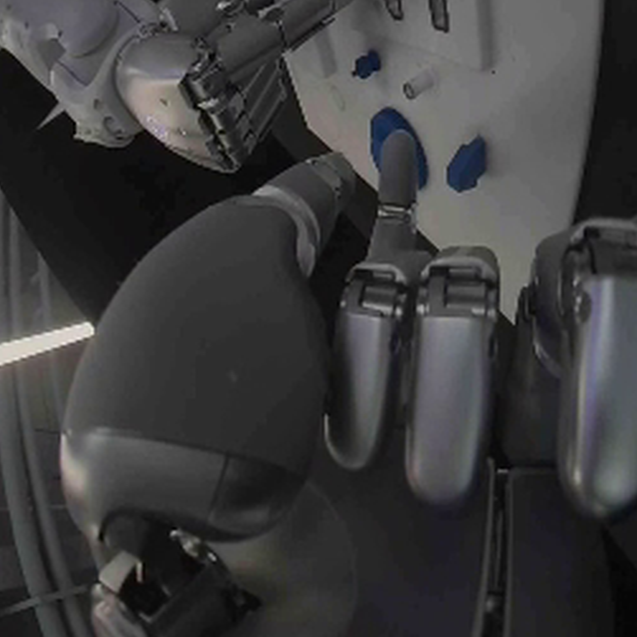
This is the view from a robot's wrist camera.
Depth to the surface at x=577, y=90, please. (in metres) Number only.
0.099

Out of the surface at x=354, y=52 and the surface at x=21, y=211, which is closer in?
surface at x=354, y=52

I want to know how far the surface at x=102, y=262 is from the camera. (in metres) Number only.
1.536

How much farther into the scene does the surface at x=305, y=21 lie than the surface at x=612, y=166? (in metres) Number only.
0.054

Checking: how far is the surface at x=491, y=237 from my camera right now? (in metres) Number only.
0.209

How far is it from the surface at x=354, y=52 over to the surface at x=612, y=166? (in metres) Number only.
0.201

